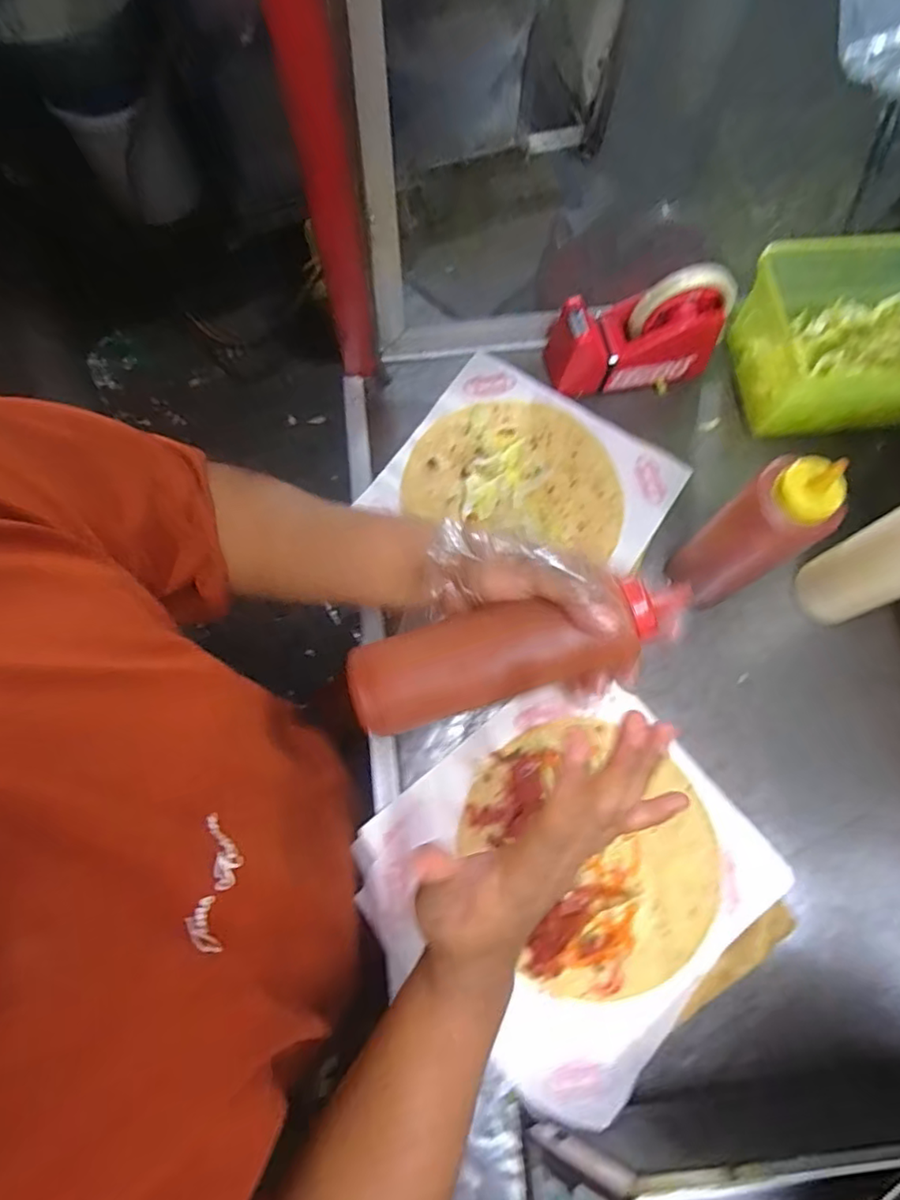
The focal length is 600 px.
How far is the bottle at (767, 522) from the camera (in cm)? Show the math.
Edges: (691, 597), (846, 461)
Physical size ≈ 16.2 cm
Size in pixels = √((846 - 691)² + (597 - 461)²) = 206 px
Depth = focal length × physical size / size in pixels = 600 × 16.2 / 206 = 47.2 cm
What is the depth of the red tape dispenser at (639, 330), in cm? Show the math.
Edges: (542, 354), (734, 304)
Physical size ≈ 19.0 cm
Size in pixels = √((734 - 542)² + (354 - 304)²) = 198 px
Depth = focal length × physical size / size in pixels = 600 × 19.0 / 198 = 57.6 cm
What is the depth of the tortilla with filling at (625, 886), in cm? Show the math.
Edges: (589, 719), (589, 1001)
Physical size ≈ 22.9 cm
Size in pixels = 1001 - 719 = 282 px
Depth = focal length × physical size / size in pixels = 600 × 22.9 / 282 = 48.7 cm
